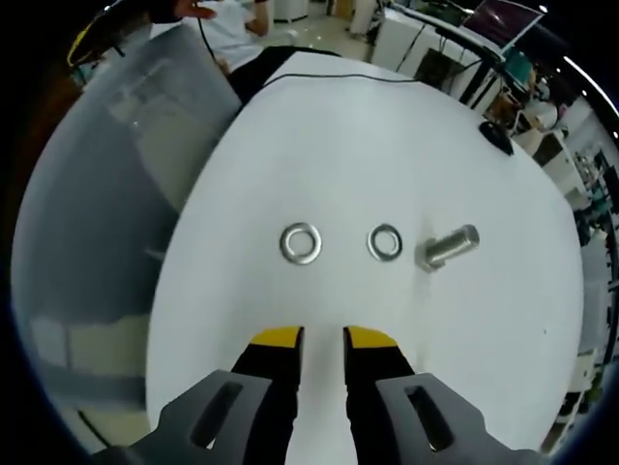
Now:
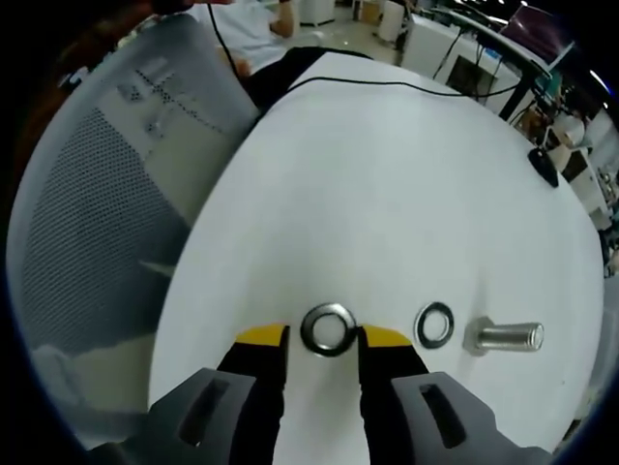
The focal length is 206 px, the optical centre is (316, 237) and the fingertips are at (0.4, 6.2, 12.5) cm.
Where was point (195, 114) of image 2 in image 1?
[190, 108]
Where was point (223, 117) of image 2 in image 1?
[210, 109]
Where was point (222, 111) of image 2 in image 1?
[211, 105]
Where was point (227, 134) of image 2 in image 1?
[213, 124]
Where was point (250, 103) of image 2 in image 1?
[233, 98]
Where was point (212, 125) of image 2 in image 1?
[200, 117]
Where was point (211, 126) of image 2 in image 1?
[199, 118]
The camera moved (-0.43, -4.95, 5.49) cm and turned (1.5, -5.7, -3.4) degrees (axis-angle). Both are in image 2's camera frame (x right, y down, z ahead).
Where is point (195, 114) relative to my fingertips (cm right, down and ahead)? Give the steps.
Match in image 1: (190, 108)
Lens distortion: too large to triangulate
Estimated depth ≈ 14.4 cm
Right of the camera ≈ -11.4 cm
Down from the camera ≈ -11.5 cm
From the fingertips = (right, down, depth) − fingertips = (-11.4, -11.5, 14.4) − (0.4, 6.2, 12.5) = (-11.8, -17.7, 1.9) cm
Between the fingers? no
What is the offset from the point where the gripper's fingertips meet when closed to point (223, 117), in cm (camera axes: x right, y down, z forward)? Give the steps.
Match in image 1: (210, 109)
Lens distortion: too large to triangulate
Estimated depth ≈ 17.1 cm
Right of the camera ≈ -9.6 cm
Down from the camera ≈ -12.3 cm
From the fingertips = (right, down, depth) − fingertips = (-9.6, -12.3, 17.1) − (0.4, 6.2, 12.5) = (-10.0, -18.5, 4.6) cm
Between the fingers? no
